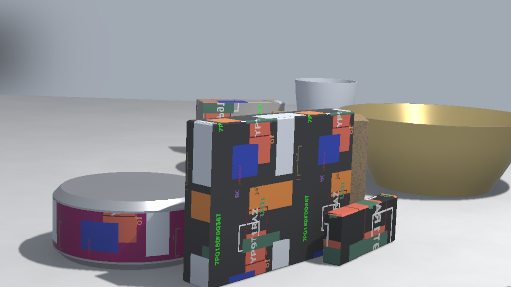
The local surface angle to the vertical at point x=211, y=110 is 0°.
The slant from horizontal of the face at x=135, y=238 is 90°.
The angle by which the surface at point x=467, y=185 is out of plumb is 30°.
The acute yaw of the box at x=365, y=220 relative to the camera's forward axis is 36°.
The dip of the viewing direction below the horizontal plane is 9°.
